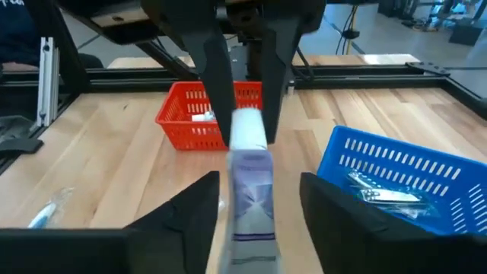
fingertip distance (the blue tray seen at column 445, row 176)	26.5 centimetres
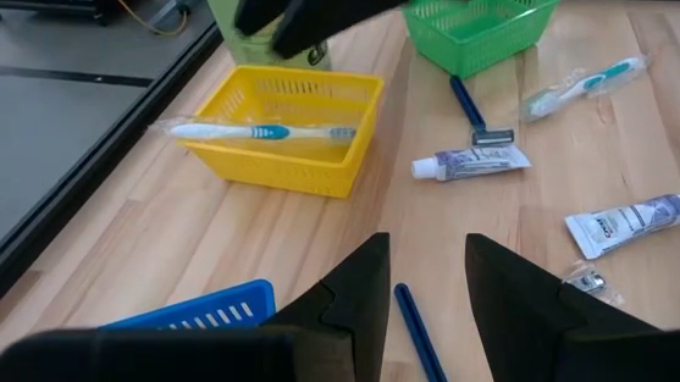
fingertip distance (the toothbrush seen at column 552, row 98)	34.5 centimetres
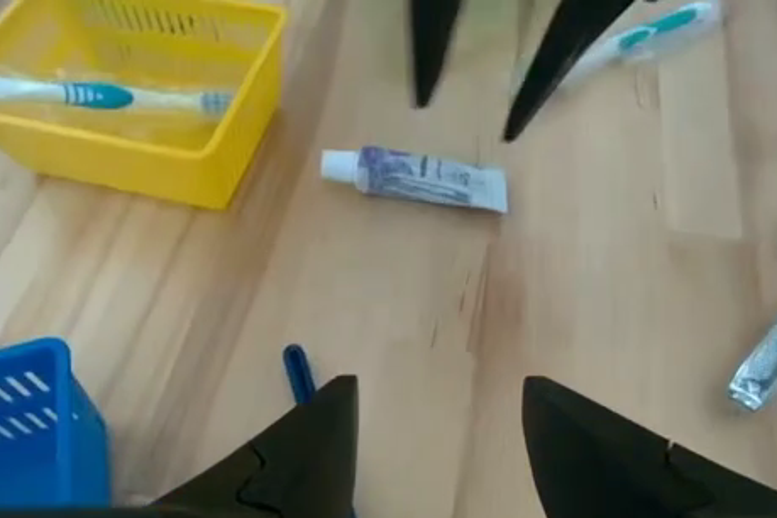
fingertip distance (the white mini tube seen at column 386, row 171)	20.1 centimetres
